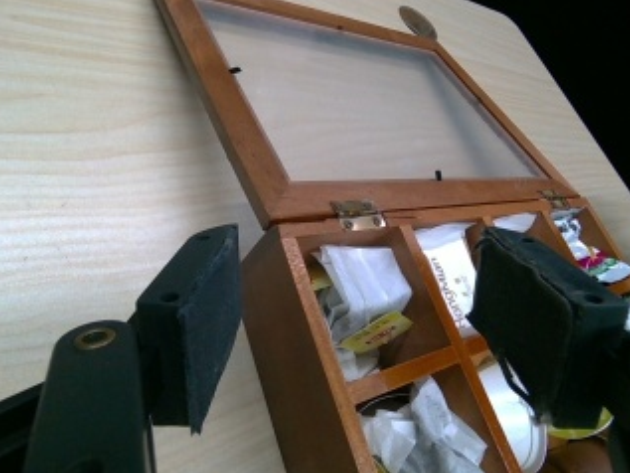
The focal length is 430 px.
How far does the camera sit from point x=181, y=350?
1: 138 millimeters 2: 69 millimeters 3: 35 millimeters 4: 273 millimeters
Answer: 2
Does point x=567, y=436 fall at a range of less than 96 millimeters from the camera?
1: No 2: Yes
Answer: 1
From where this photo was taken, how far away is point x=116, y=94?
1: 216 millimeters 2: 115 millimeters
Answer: 1
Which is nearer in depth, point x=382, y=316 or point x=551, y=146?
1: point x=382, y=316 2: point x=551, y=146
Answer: 1
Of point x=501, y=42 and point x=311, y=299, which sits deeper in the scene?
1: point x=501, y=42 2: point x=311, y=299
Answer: 1
